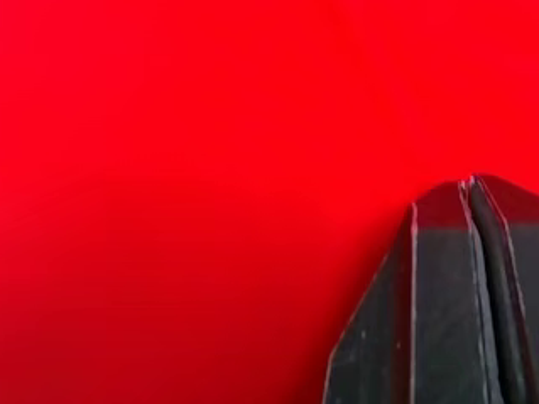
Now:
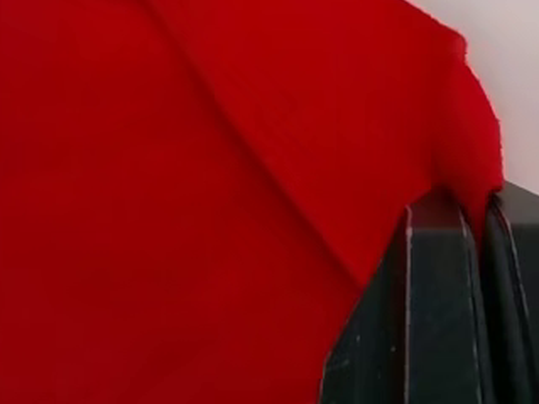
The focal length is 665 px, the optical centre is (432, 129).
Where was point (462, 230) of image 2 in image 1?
on the gripper
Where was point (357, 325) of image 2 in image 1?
on the gripper
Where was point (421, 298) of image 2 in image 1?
on the gripper
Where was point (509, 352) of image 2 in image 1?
on the gripper
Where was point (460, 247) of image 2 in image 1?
on the gripper
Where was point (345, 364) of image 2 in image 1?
on the gripper
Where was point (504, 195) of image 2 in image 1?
on the gripper
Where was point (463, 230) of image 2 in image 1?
on the gripper
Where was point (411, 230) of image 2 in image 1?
on the gripper
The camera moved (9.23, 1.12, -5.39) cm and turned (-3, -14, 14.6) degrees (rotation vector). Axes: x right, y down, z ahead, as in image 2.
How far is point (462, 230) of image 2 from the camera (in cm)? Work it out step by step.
In image 1: it moves with the camera, so can't triangulate
Depth ≈ 7.4 cm
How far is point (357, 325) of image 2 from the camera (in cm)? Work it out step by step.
In image 1: it moves with the camera, so can't triangulate
Depth ≈ 6.5 cm
